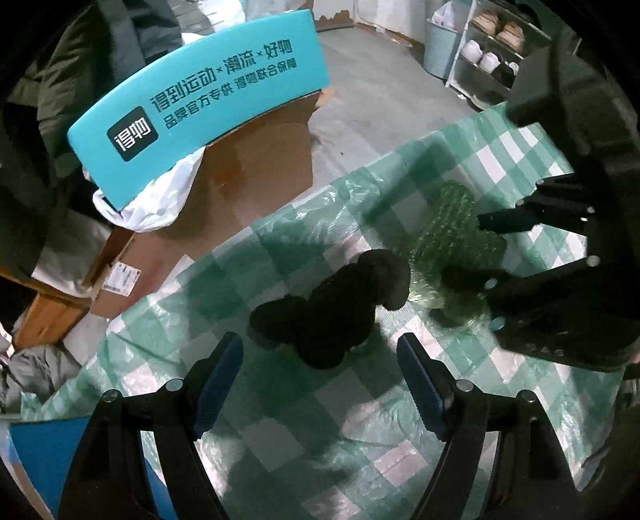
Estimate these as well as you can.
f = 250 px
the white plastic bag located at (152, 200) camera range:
240mm
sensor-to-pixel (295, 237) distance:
149mm
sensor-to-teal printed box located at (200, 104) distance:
211mm
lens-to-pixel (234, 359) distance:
99mm
